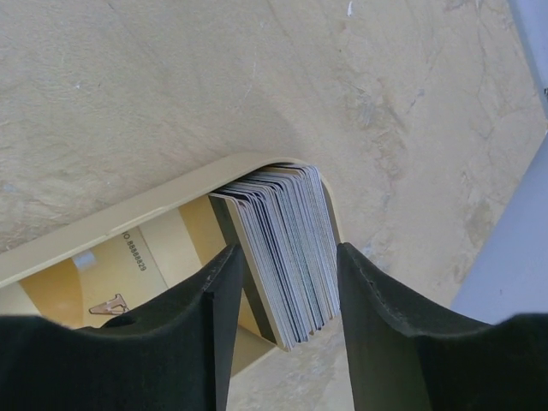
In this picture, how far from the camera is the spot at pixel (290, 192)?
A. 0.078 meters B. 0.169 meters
B
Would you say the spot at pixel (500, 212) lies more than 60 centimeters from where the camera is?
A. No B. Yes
A
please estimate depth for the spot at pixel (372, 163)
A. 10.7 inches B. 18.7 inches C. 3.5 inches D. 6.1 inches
A
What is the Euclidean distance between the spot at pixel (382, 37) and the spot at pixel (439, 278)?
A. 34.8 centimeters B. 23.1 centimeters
B
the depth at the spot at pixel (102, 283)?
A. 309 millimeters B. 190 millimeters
B
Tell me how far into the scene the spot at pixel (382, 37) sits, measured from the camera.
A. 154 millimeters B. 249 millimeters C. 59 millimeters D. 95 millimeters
B
